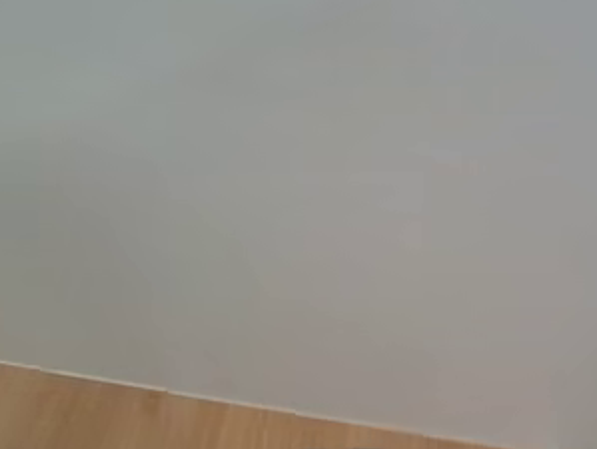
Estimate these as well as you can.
Distance from camera: which is greater, the surface at [130, 6] or the surface at [332, 308]?
A: the surface at [130, 6]
B: the surface at [332, 308]
B
How far does the camera sit from the surface at [408, 128]?
A: 533 millimetres
B: 373 millimetres
B
Say which is nearer to the lens: the surface at [252, 58] or the surface at [260, 242].
A: the surface at [260, 242]
B: the surface at [252, 58]
B
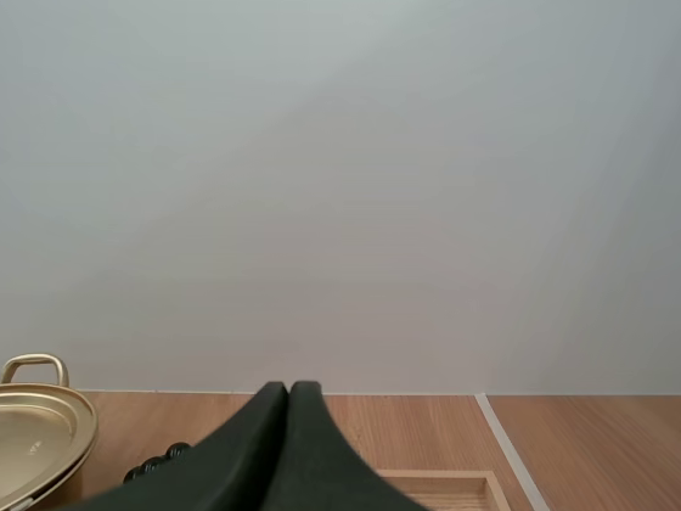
Distance from camera: which is greater, the surface at [487, 439] or the surface at [546, 400]?
A: the surface at [546, 400]
B: the surface at [487, 439]
A
How far does the camera sit from the surface at [236, 226]?
A: 239 millimetres
B: 462 millimetres
B
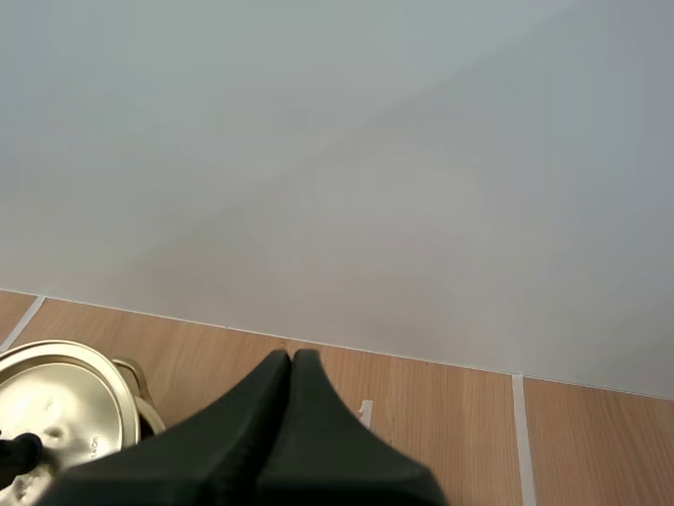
Distance from camera: which is greater, the surface at [219, 183] or the surface at [570, 406]?
A: the surface at [219, 183]
B: the surface at [570, 406]
B
How far does the camera sit from the surface at [72, 351]?
A: 172 millimetres
B: 326 millimetres
C: 91 millimetres
B
